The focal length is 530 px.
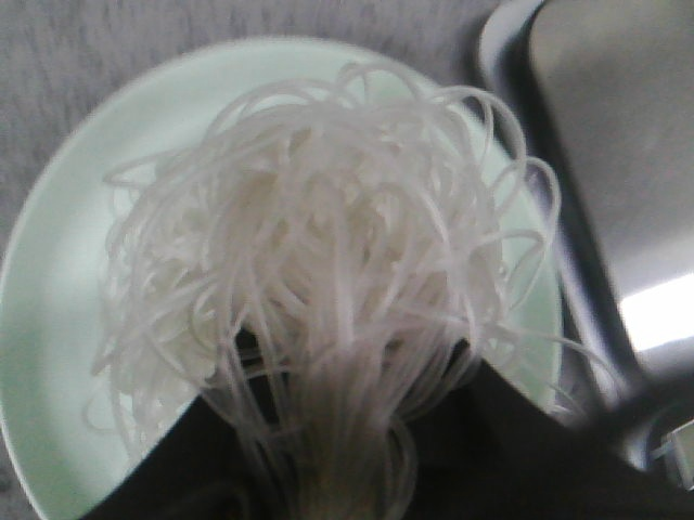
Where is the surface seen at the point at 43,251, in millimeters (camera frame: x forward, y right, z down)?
(171, -97, 5)

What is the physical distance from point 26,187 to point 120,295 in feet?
0.167

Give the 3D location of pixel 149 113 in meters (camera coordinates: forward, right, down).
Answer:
(0.179, -0.067, -0.041)

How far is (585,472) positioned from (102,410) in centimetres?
15.7

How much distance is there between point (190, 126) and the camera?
188 millimetres

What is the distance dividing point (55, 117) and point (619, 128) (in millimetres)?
197

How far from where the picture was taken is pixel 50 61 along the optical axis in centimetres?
19.4

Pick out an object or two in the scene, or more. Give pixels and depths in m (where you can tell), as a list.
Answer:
- strands (325, 261)
- plate (55, 294): 0.175 m

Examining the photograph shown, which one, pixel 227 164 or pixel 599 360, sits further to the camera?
pixel 599 360

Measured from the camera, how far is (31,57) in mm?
193

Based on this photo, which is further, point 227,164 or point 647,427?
point 647,427

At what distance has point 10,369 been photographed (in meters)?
0.163

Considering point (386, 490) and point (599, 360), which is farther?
point (599, 360)

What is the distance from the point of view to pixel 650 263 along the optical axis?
0.588ft

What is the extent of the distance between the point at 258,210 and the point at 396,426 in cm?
6.0

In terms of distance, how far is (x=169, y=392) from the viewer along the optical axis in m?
0.163

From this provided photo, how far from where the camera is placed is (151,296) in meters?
0.163

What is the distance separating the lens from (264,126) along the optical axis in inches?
5.95
